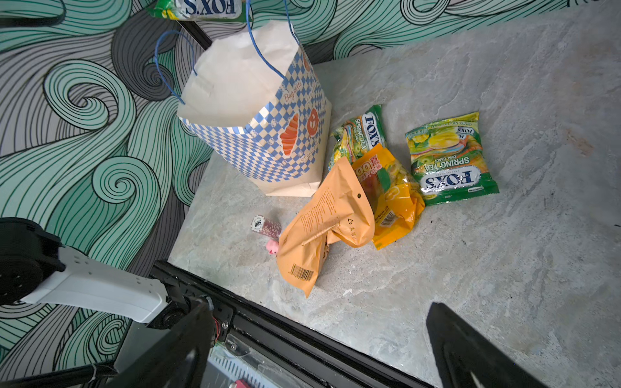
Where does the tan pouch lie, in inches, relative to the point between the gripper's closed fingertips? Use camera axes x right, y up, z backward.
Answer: (1.2, 0.2, -12.0)
